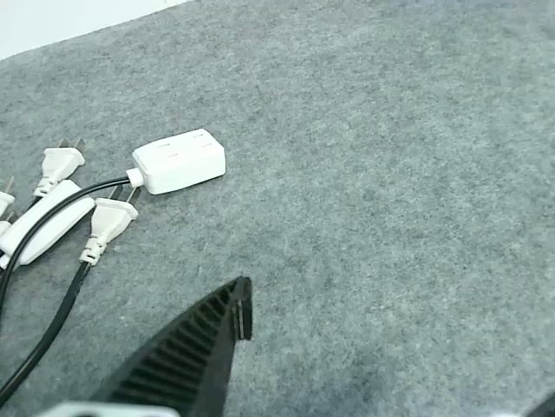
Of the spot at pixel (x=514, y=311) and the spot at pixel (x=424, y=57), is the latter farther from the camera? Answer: Yep.
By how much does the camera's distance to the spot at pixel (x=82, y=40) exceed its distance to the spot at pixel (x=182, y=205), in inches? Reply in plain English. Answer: The extra depth of the spot at pixel (x=82, y=40) over the spot at pixel (x=182, y=205) is 4.9 inches.
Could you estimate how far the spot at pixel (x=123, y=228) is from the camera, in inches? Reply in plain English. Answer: In this image, the depth of the spot at pixel (x=123, y=228) is roughly 8.9 inches.
